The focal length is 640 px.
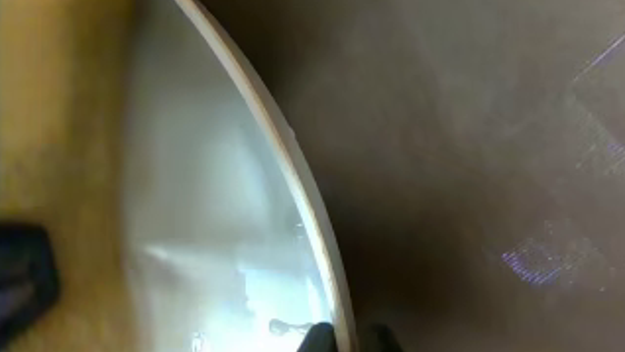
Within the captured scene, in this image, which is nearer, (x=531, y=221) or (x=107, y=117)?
(x=531, y=221)

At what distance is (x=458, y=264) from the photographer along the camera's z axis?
10.0cm

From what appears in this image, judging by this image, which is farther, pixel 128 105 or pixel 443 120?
pixel 128 105

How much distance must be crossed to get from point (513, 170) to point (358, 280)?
0.107 ft

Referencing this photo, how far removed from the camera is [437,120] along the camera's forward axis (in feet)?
0.32

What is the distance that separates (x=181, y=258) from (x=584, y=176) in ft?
0.23

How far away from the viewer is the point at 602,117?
86mm

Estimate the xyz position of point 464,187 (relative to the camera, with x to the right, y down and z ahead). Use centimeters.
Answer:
(2.3, 0.2, 9.7)

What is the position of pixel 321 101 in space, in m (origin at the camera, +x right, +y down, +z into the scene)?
(0.002, -0.012, 0.105)

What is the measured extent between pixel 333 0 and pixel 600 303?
2.39 inches

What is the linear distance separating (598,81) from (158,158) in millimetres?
74

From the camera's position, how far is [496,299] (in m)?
0.10

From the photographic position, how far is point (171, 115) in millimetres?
112

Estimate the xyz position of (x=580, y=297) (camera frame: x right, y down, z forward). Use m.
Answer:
(0.039, 0.018, 0.093)

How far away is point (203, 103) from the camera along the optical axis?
0.11 metres

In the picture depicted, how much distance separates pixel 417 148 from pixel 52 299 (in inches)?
2.70

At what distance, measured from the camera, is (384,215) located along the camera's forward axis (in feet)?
0.34

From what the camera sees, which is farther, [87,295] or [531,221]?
[87,295]

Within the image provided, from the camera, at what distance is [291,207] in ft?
0.35

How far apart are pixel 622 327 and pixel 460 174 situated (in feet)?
0.10

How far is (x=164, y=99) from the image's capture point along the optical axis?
112 millimetres
